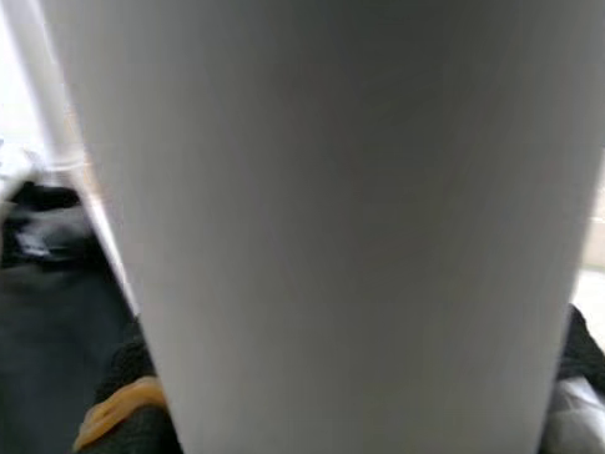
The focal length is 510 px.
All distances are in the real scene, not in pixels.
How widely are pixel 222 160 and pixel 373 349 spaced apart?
0.025m

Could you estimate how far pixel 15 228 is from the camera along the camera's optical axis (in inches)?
15.07

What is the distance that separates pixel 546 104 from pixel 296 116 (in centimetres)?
2.1

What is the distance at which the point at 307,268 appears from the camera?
0.047 meters

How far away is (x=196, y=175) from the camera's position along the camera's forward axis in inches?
1.75

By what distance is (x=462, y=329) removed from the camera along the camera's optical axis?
0.051 metres

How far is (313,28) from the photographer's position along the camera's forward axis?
0.036 meters

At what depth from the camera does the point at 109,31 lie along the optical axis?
0.041m

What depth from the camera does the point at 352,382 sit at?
5.4 centimetres

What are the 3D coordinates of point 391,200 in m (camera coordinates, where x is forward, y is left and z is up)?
(0.043, -0.008, 0.002)

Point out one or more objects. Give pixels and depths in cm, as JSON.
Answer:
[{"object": "leg", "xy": [346, 191], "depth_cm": 4.2}]

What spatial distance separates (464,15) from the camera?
0.036 metres

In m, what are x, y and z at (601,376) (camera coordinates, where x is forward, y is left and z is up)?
(0.067, -0.039, -0.019)

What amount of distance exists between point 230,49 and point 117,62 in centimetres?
1.1
